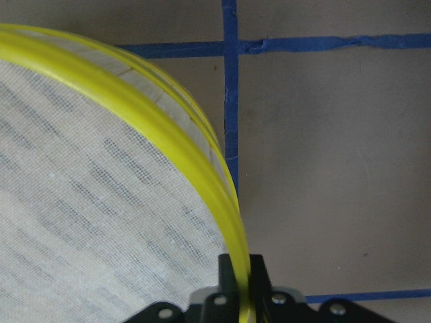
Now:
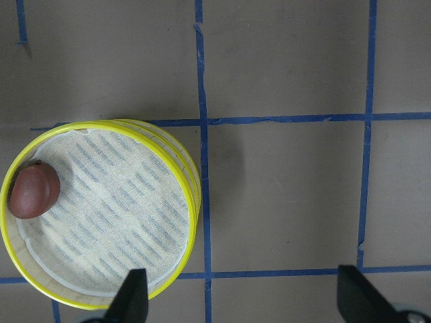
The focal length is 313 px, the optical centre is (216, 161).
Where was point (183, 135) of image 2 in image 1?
[190, 76]
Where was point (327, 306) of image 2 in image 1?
out of view
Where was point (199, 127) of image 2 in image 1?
[221, 59]
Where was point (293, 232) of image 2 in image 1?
[377, 241]
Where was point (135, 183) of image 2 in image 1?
[93, 192]
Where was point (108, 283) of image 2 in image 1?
out of view
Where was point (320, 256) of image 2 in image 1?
[414, 273]
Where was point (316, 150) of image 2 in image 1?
out of view
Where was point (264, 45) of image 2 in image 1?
out of view
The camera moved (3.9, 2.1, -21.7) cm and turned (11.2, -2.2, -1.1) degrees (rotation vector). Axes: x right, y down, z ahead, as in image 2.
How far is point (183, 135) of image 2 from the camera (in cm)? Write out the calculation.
Match in image 1: (190, 76)
Lens distortion: small
Corrected for the turn = (190, 76) rotated by (-11.2, 2.2, 1.1) degrees = (204, 139)
Parallax in x = 204 - 183 = 21 px
Pixels from centre = 204 - 216 = -12 px
Depth = (focal length * move right - pixels from centre * move ahead) / parallax = (313 * 3.9 - (-12) * (-21.7)) / 21 = (1220.7 - 260.4) / 21 = 960.3 / 21 = 45.7 cm
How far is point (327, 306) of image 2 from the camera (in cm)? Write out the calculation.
Match in image 1: out of view, so can't triangulate
Depth: about 49.8 cm
